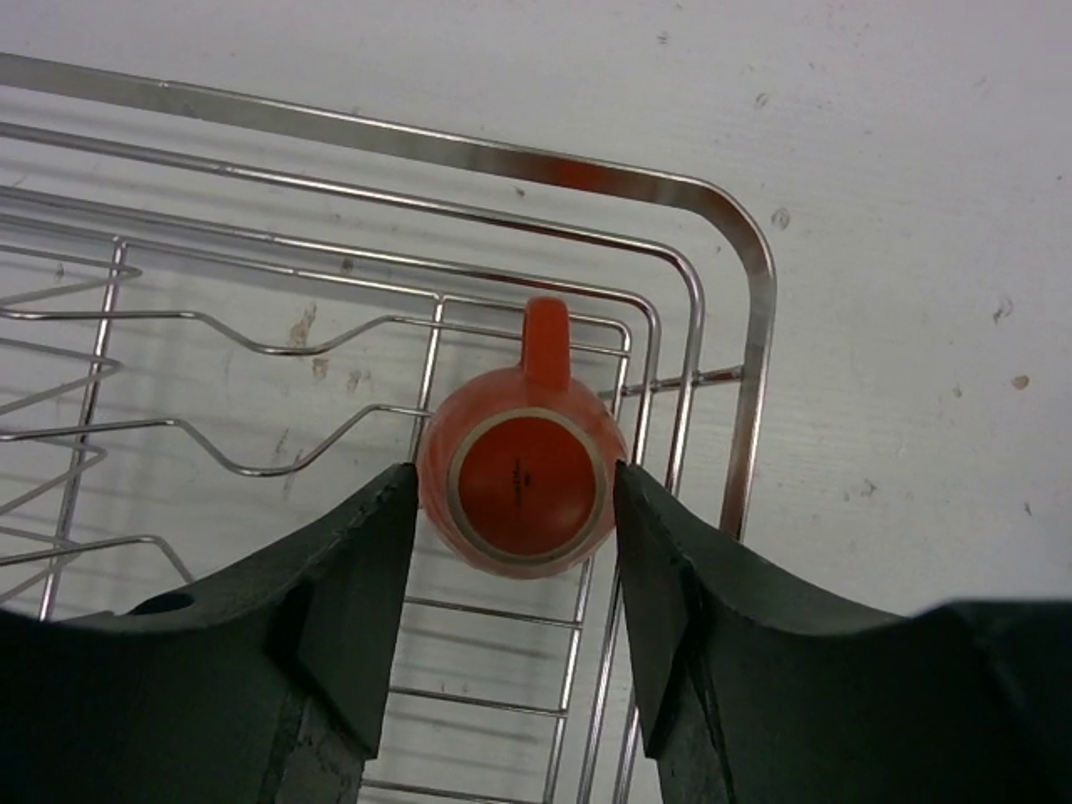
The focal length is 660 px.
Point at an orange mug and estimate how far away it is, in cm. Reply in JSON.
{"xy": [523, 448], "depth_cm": 15.5}
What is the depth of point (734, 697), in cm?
6.0
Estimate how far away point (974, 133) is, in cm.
24.8
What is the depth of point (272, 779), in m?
0.074
